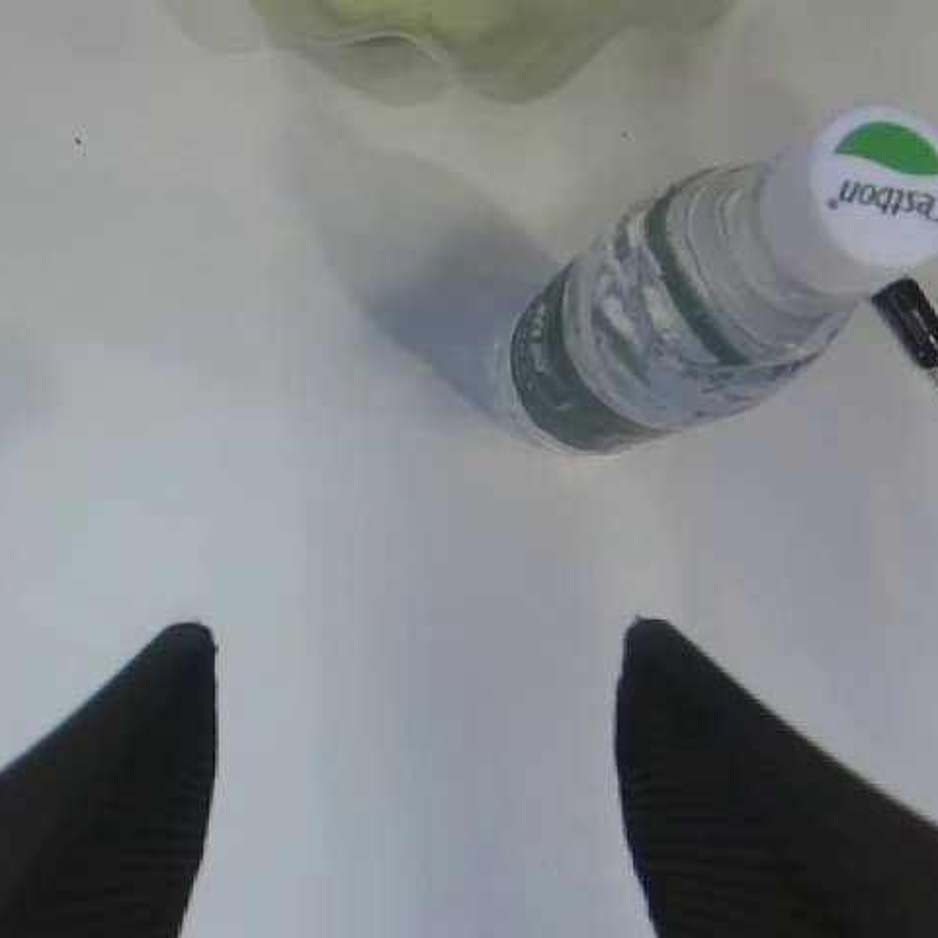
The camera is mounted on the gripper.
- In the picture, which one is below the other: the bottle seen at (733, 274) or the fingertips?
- The fingertips
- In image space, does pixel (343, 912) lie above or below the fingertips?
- Below
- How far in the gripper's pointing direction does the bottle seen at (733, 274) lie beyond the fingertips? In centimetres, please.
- About 9.2 cm
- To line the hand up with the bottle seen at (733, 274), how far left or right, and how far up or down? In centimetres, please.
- Right by 6.4 cm and up by 3.4 cm
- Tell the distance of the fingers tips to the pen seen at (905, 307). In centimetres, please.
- About 30.9 cm
